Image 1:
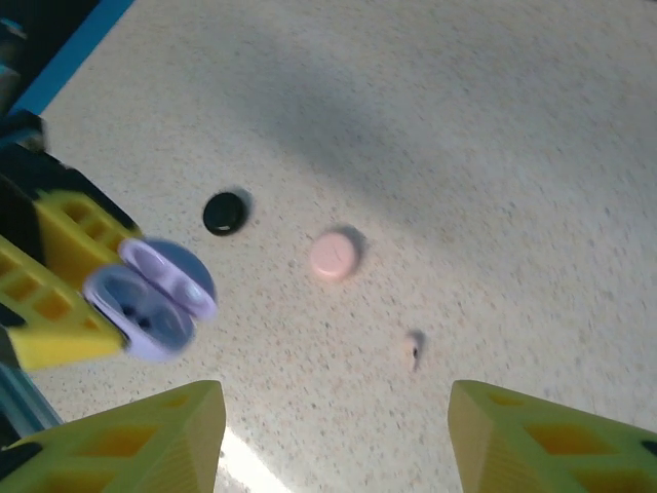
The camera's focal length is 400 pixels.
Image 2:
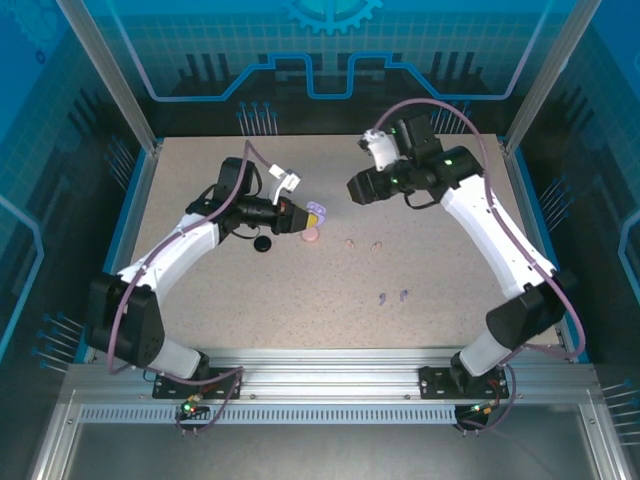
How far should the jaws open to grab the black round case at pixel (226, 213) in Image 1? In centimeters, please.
4.6 cm
